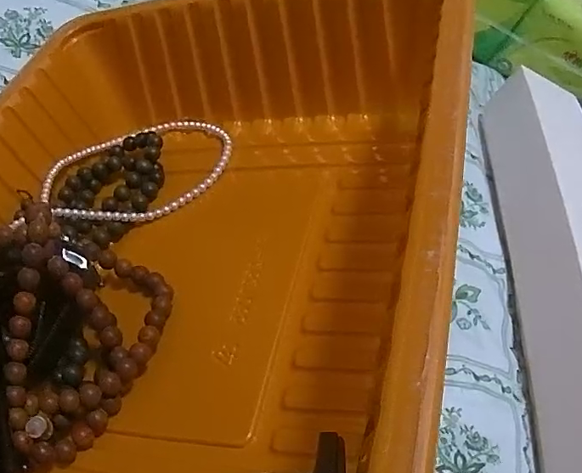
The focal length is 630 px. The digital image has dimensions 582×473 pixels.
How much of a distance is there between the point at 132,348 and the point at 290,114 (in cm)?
13.0

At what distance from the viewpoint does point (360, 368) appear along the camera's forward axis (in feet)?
0.585

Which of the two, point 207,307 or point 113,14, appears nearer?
point 207,307

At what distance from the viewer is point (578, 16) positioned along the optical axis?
49.0cm

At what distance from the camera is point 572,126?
417 mm

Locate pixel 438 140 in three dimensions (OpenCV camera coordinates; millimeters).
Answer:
(37, -25, 158)

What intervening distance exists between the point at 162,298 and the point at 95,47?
158 mm

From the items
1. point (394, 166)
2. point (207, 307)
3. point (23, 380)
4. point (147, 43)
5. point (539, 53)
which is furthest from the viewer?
point (539, 53)

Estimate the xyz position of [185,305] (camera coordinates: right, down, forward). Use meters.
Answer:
(-0.037, 0.024, 0.220)

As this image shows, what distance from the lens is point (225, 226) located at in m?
0.247

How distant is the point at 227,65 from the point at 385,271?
0.133 meters

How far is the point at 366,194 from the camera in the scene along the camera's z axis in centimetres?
23.4

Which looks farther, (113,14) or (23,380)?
(113,14)

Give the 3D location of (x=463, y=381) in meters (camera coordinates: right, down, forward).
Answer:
(0.089, 0.075, 0.314)

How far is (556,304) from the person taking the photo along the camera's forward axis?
0.331m

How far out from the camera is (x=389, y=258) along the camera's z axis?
0.678ft

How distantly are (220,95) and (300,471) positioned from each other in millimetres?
188

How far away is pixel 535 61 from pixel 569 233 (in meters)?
0.242

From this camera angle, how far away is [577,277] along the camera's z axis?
1.068 ft

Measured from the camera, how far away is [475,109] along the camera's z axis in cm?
47.2

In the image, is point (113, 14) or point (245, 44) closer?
point (245, 44)

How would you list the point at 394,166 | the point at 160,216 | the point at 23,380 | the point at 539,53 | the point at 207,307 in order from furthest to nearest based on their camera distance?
the point at 539,53, the point at 160,216, the point at 394,166, the point at 207,307, the point at 23,380

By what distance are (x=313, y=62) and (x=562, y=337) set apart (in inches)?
7.69
